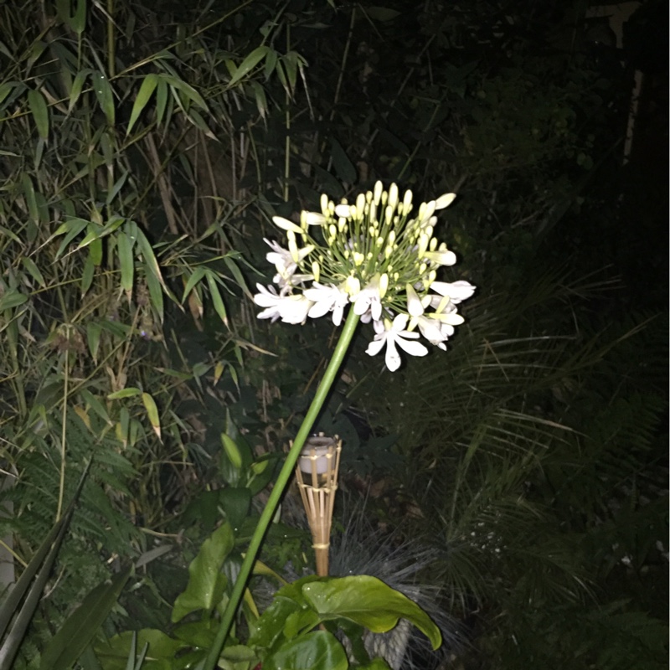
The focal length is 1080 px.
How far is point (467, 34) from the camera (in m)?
1.570
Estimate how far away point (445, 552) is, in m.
1.584
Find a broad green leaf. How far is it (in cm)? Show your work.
Location: (368, 605)
Edge pixels: (302, 586), (438, 628)
Size in pixels = √((438 − 302)² + (628 − 586)²) = 142 px
Real size ≈ 16.8 cm
Distance = focal length × real size / size in pixels = 1080 × 16.8 / 142 = 127.8 cm
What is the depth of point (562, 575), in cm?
161.5
